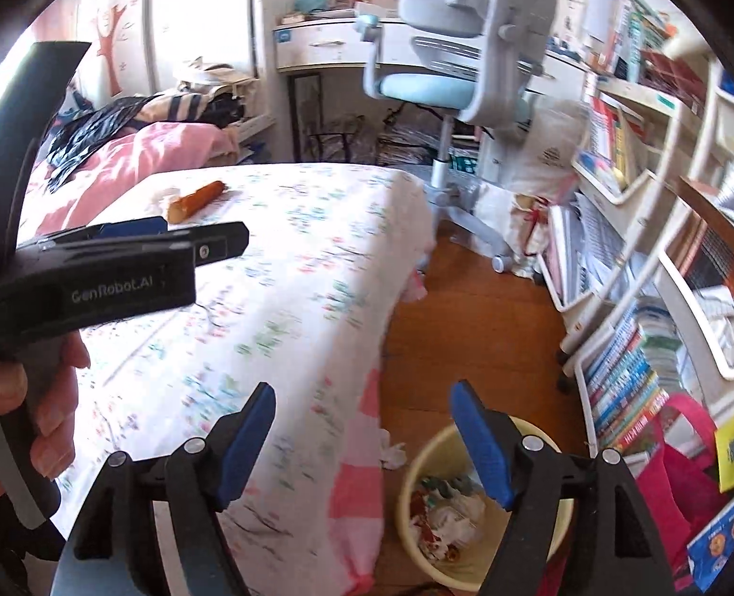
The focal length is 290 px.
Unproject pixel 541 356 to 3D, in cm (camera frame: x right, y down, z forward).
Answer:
(46.4, 14.9, 66.7)

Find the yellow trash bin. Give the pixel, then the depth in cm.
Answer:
(430, 445), 28.6 cm

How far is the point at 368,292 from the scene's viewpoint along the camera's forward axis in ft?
0.711

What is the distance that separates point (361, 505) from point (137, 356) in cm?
21.8

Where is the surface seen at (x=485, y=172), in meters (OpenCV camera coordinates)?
(0.472, -0.504, 1.028)

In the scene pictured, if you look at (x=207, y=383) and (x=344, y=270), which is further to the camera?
(x=344, y=270)

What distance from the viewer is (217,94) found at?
2.484 ft

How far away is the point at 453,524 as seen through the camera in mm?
347

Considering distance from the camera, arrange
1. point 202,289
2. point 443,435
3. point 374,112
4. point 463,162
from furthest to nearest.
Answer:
1. point 374,112
2. point 463,162
3. point 443,435
4. point 202,289

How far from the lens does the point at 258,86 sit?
84.8cm

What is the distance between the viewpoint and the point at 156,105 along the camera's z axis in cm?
54.7

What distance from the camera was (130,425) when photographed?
12.5cm

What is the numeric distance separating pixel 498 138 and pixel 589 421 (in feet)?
2.724

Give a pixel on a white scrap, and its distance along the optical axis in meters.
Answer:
(392, 452), 0.506 meters

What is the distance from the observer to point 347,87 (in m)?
1.323

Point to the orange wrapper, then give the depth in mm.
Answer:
(197, 200), 302 mm

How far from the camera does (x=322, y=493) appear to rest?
0.134m

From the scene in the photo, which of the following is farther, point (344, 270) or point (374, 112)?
point (374, 112)

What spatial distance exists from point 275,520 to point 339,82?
178.1cm

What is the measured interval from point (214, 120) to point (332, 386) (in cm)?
96.8
